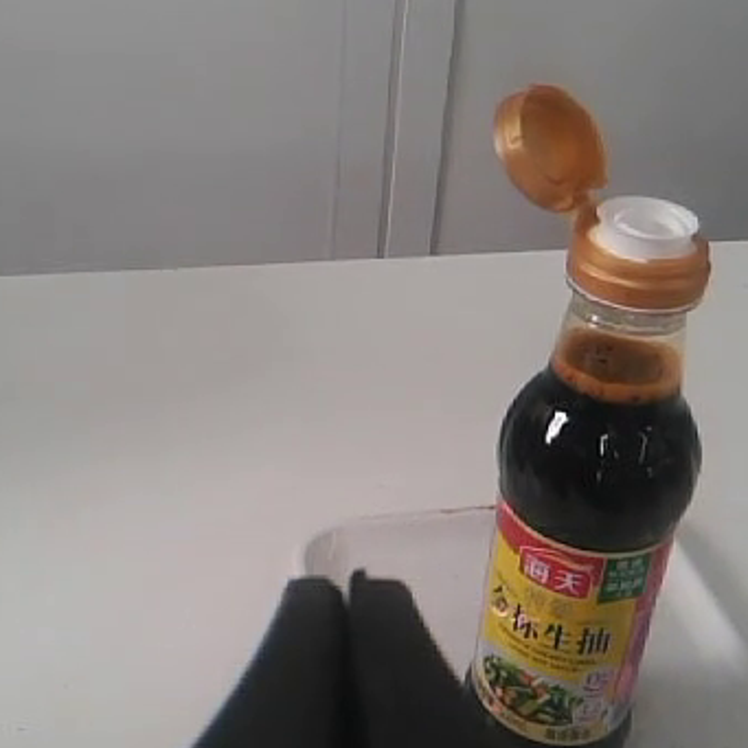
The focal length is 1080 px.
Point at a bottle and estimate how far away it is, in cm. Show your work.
Position in the image: (595, 448)
Endpoints: (500, 436), (699, 446)
Size in pixels = sqrt((699 - 500)^2 + (446 - 436)^2) = 199 px
Real size ≈ 6.3 cm
Distance from the camera = focal length * real size / size in pixels = 1080 * 6.3 / 199 = 34.2 cm
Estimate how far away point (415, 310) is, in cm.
75.4
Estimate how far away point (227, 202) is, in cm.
117.4
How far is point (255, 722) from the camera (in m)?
0.09
